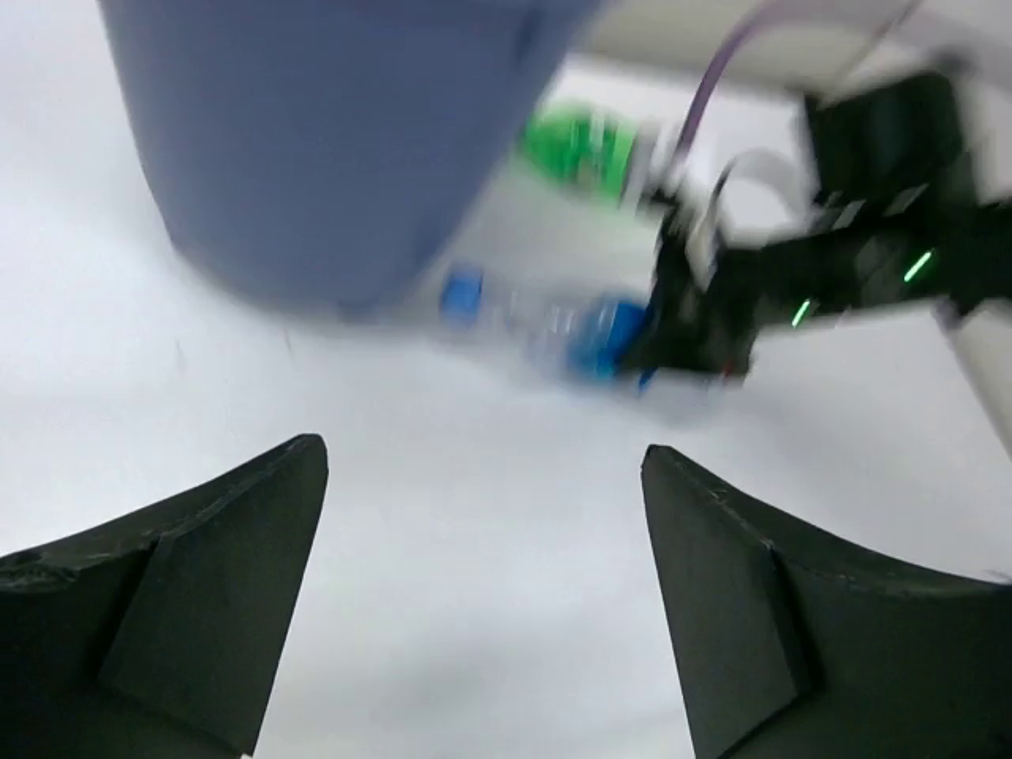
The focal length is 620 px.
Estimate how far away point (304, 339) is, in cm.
41.3
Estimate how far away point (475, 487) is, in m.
0.42
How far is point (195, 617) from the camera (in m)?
0.09
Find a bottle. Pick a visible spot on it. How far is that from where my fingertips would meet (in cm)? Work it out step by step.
Where the fingertips would meet: pixel (480, 455), depth ≈ 14.9 cm
Bottle: pixel (574, 336), depth ≈ 46.5 cm
Ahead = object depth - fingertip depth = 46.5 - 14.9 = 31.6 cm
Right of the fingertips ≈ 5.7 cm
Down from the fingertips ≈ -5.3 cm
Total distance = √(ahead² + right² + down²) = √(31.6² + 5.7² + (-5.3)²) = 32.5 cm
